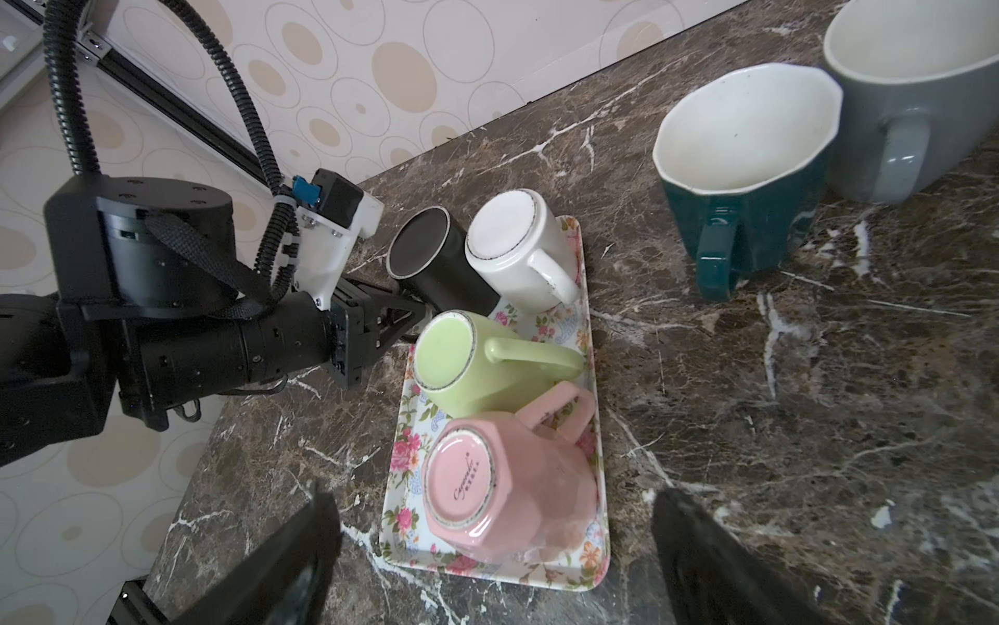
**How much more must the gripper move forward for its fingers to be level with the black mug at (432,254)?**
~23.6 centimeters

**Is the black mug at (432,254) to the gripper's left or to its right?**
Left

